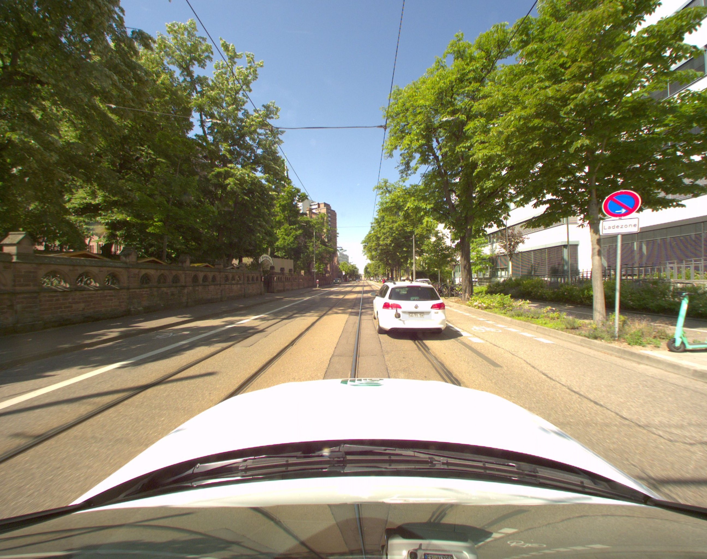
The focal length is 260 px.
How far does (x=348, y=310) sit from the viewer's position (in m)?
12.9

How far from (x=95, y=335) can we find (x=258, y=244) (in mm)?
22492

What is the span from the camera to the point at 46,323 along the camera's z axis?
8.06m

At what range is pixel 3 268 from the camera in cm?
721

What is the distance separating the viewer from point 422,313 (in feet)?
19.8

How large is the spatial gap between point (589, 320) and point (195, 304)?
17.6 m

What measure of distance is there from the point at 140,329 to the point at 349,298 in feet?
45.4

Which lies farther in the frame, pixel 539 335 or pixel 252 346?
pixel 539 335

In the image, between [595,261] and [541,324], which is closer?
[541,324]

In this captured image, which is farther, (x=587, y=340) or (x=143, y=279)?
(x=143, y=279)

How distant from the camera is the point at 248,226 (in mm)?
23717

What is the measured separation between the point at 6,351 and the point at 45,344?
684mm

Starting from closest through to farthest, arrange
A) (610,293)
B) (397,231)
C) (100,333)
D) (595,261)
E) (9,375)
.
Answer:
(9,375) < (100,333) < (610,293) < (595,261) < (397,231)

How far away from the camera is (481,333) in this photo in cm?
721

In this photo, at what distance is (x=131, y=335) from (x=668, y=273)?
24508 mm

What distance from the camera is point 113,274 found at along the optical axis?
10485 mm

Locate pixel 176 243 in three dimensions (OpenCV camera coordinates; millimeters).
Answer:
(-13248, -2436, 19258)

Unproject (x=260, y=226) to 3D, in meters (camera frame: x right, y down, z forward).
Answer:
(-8.62, -4.40, 23.19)

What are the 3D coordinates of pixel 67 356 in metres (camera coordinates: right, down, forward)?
(-6.72, 1.79, 6.11)

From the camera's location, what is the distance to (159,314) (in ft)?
38.9

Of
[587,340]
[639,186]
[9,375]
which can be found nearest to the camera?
[9,375]

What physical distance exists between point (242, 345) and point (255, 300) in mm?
15309

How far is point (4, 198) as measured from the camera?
38.1 ft
